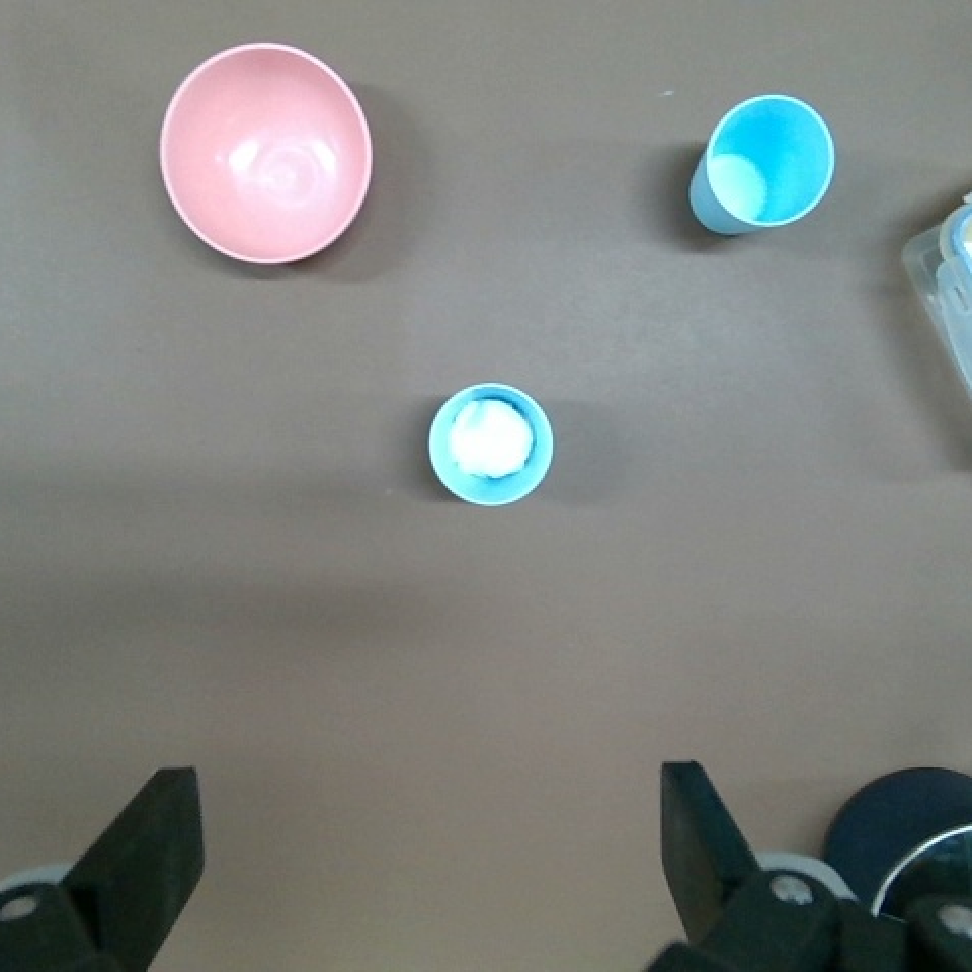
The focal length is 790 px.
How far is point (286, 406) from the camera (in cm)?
56.8
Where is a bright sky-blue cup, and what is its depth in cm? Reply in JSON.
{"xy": [766, 163], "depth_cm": 52.6}
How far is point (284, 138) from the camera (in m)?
0.533
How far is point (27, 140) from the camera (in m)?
0.545
